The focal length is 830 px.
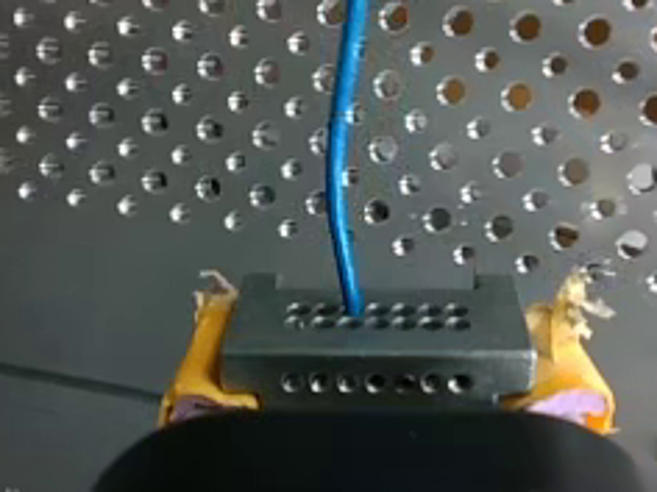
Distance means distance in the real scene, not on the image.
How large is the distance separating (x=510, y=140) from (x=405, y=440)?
18.5cm

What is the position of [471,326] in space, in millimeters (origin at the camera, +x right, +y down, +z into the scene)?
(20, 11, 116)

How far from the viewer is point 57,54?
0.30m

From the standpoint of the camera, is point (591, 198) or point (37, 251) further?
point (37, 251)

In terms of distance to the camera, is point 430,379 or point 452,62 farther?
point 452,62

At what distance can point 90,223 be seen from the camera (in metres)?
0.30

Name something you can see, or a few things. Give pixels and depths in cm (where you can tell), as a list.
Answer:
- blue cable [341,112]
- connector [371,340]: 11.4 cm

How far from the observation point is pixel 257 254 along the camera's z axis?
28.7cm

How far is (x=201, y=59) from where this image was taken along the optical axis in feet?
0.92

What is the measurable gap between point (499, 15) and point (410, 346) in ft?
0.54

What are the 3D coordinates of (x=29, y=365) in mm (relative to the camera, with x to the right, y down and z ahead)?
(-114, 46, 325)

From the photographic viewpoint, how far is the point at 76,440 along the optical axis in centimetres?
32.5

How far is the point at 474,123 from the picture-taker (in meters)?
0.26

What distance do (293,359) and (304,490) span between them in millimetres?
36

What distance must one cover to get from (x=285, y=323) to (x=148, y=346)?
199 millimetres

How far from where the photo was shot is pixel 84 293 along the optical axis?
0.31 m

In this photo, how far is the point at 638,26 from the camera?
237 millimetres

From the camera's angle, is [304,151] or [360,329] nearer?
[360,329]
